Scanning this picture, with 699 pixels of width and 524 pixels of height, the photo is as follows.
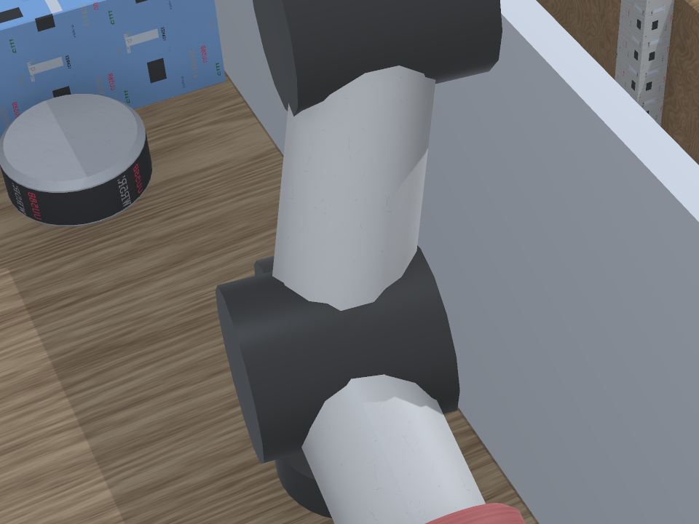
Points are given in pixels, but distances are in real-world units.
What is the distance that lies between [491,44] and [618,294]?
0.974ft

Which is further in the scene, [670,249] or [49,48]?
[49,48]

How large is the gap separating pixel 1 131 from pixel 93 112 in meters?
0.065

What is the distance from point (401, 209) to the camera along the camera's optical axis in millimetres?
487

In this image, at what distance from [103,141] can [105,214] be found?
0.042 m

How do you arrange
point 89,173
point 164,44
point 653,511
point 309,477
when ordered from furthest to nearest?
1. point 164,44
2. point 89,173
3. point 653,511
4. point 309,477

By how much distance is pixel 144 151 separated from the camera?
0.902 m

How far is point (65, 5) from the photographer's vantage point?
2.984 feet

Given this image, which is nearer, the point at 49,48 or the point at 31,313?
the point at 31,313

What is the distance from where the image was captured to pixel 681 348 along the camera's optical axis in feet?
2.331

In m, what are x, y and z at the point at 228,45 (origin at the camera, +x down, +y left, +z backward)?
(-0.175, 0.098, -1.273)

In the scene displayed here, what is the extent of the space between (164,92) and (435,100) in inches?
7.26

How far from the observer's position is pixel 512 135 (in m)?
0.803

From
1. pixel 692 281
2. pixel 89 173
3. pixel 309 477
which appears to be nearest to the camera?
pixel 692 281

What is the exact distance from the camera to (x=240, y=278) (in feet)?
2.834

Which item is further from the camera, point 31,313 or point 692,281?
point 31,313

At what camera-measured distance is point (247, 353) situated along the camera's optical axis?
0.479 meters

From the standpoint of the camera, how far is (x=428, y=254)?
39.03 inches

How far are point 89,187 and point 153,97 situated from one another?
11.4 cm

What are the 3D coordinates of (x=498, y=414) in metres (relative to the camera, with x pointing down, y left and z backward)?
(0.094, -0.092, -0.974)

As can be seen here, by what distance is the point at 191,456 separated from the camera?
2.552 ft

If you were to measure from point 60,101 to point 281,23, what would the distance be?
1.582 ft

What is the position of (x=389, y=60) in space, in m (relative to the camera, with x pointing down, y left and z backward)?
(-0.060, -0.012, -0.471)
